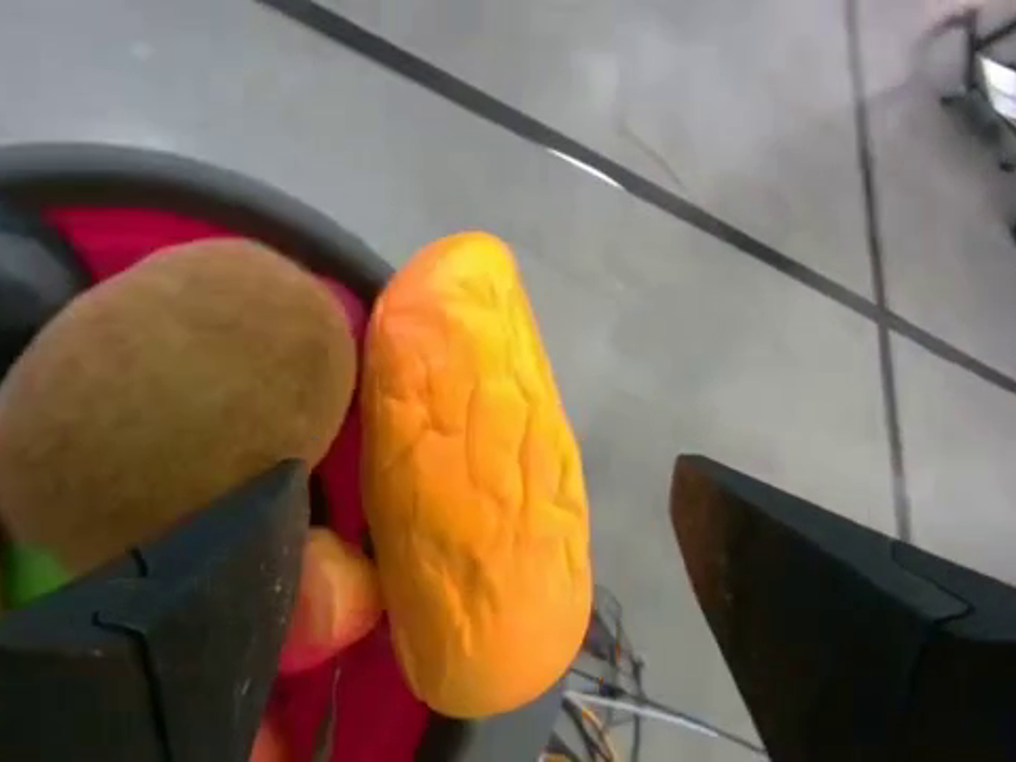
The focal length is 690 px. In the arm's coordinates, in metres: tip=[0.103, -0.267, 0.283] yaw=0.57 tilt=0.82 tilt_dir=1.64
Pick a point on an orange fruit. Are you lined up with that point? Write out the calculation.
Orange fruit: pixel (468, 477)
Spot straight below the gripper: (391, 526)
Error right in the image ≈ 0.012 m
Error up in the image ≈ 0.010 m
Image right, in the arm's axes = (cos(yaw), sin(yaw)) = (cos(0.57), sin(0.57)) = (0.842, 0.540)
Image up, in the arm's axes = (-sin(yaw), cos(yaw)) = (-0.540, 0.842)
Move = error right × image right + error up × image up = 0.012 × (0.842, 0.540) + 0.010 × (-0.540, 0.842) = (0.005, 0.015) m
Goal = tip + move = (0.103, -0.267) + (0.005, 0.015) = (0.108, -0.252) m
Distance to move = √(0.005² + 0.015²) = 0.016 m
Lined up (within 0.02 m)? 0.016 < 0.02, so yes
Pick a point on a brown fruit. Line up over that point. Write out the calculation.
Brown fruit: pixel (159, 401)
Spot straight below the gripper: (391, 526)
Error right in the image ≈ -0.052 m
Error up in the image ≈ 0.015 m
Image right, in the arm's axes = (cos(yaw), sin(yaw)) = (cos(0.57), sin(0.57)) = (0.842, 0.540)
Image up, in the arm's axes = (-sin(yaw), cos(yaw)) = (-0.540, 0.842)
Move = error right × image right + error up × image up = -0.052 × (0.842, 0.540) + 0.015 × (-0.540, 0.842) = (-0.052, -0.015) m
Goal = tip + move = (0.103, -0.267) + (-0.052, -0.015) = (0.051, -0.282) m
Distance to move = √((-0.052)² + (-0.015)²) = 0.054 m
Lined up already (within 0.02 m)? 0.054 ≥ 0.02, so no
